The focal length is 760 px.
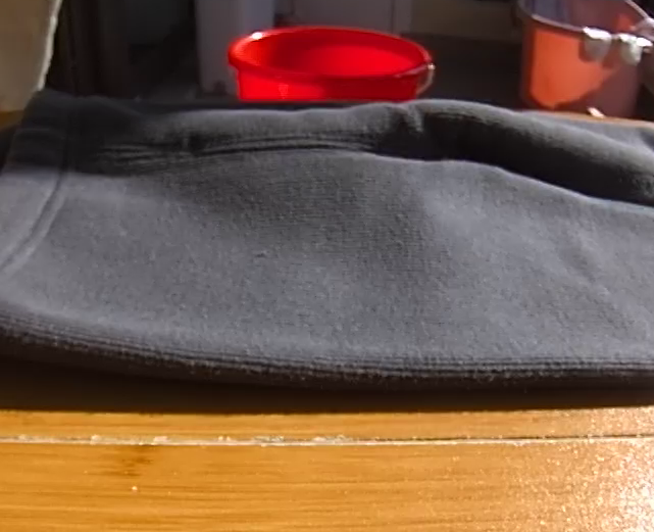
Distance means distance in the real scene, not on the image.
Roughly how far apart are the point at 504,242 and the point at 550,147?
62mm

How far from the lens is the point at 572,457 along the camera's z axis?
0.19m

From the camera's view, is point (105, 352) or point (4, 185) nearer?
point (105, 352)

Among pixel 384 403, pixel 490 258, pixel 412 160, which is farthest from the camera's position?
pixel 412 160

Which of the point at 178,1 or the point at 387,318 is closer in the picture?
the point at 387,318

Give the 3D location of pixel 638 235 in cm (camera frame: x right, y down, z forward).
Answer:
(12.4, -1.5, 28.7)

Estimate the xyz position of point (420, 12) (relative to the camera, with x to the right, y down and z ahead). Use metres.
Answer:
(0.321, -0.864, 2.482)

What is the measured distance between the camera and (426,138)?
11.81 inches

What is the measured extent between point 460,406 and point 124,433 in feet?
0.30

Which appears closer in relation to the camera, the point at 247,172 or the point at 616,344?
the point at 616,344

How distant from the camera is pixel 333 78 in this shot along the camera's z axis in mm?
1149

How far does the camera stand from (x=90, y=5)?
64.82 inches

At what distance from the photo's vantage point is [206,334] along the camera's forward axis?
21.2 centimetres

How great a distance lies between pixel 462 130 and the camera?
0.990 ft

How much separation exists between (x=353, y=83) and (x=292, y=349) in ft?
3.27

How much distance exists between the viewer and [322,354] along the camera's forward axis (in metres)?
0.21

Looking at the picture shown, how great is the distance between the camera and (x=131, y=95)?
1.85 metres

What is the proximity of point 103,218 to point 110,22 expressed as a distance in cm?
161.7

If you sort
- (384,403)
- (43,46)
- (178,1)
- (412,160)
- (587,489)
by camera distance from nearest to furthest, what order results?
(587,489) < (384,403) < (412,160) < (43,46) < (178,1)

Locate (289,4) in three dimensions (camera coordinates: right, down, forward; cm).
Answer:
(-11.5, -87.0, 242.7)

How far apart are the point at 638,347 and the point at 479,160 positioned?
0.365 ft

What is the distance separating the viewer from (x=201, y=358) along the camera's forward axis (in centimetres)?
20.2

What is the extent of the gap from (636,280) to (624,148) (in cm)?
8.8
